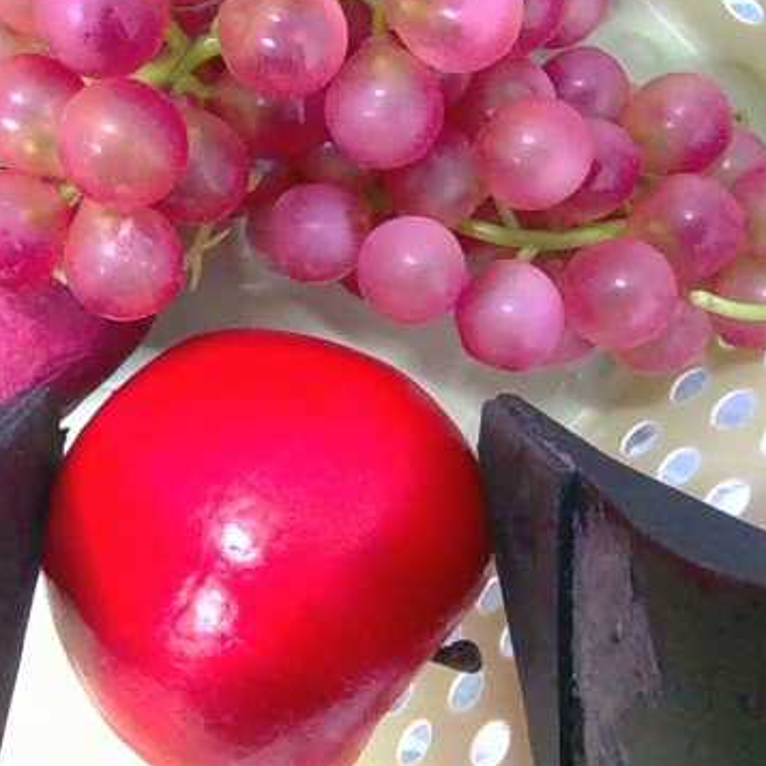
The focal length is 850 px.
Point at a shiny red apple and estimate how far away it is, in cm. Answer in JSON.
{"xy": [247, 580], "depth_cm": 10.6}
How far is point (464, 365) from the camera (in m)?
0.190
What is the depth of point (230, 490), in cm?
11.0
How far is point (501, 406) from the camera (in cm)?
13.6
